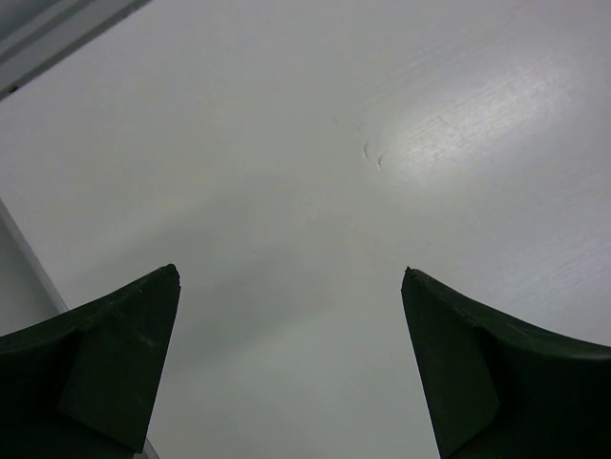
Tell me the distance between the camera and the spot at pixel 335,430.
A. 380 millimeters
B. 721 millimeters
A. 380 millimeters

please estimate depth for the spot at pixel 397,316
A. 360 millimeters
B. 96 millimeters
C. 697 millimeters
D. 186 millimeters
A. 360 millimeters

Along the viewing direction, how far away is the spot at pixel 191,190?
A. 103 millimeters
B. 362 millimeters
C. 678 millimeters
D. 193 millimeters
B. 362 millimeters

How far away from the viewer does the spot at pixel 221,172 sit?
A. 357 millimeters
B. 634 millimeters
A. 357 millimeters

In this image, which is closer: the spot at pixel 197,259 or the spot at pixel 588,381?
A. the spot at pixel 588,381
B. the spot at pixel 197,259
A. the spot at pixel 588,381

